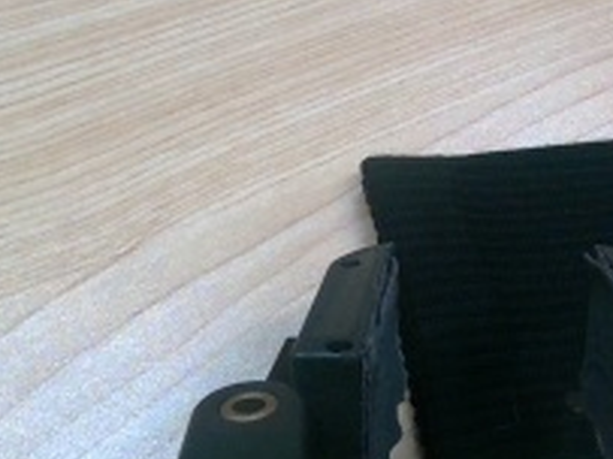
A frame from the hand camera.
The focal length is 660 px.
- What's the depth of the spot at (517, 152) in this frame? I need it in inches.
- I'd estimate 5.9 in.
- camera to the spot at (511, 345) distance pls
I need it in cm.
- Close to 10.7 cm.
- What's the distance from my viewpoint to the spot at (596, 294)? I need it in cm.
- 9.0 cm.
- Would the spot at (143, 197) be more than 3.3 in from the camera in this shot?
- Yes.
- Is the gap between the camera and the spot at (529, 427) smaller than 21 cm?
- Yes.
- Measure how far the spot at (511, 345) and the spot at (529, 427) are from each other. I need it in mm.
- 15 mm
